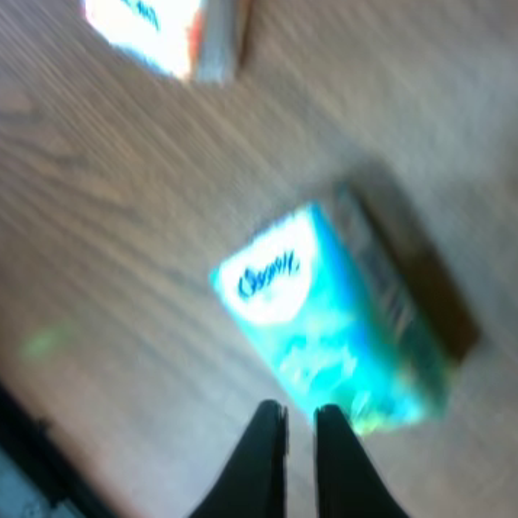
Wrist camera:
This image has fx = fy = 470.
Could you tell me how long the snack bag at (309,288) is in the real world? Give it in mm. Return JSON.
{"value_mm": 71}
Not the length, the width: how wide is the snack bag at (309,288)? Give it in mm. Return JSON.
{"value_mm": 49}
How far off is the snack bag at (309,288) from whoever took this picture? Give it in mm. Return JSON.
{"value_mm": 137}
